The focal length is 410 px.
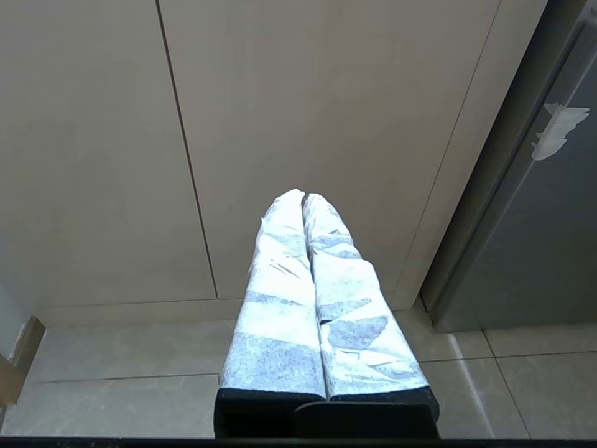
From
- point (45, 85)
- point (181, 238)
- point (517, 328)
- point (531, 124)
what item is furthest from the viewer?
point (517, 328)

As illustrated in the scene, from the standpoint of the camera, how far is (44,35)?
54.1 cm

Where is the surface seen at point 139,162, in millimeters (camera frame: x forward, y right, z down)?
(725, -287, -112)

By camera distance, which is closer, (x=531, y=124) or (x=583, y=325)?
(x=531, y=124)

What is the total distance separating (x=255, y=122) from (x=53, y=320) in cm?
83.2

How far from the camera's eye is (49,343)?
1080mm

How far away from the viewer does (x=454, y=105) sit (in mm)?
716

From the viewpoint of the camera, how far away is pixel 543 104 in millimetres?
681

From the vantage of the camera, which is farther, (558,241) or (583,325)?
(583,325)

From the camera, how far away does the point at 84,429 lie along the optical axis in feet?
3.07

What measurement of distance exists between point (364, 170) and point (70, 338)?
917 mm

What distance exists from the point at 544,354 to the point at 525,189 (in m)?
0.61

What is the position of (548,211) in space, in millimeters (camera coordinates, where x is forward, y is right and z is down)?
(819, 471, -23)

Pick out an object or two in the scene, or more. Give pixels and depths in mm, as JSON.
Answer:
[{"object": "tiled floor", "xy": [147, 380], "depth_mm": 1039}]

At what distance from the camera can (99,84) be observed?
60.6 centimetres

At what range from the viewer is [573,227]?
0.86 metres

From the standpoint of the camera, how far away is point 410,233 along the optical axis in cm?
96.0

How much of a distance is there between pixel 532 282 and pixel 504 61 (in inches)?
22.33
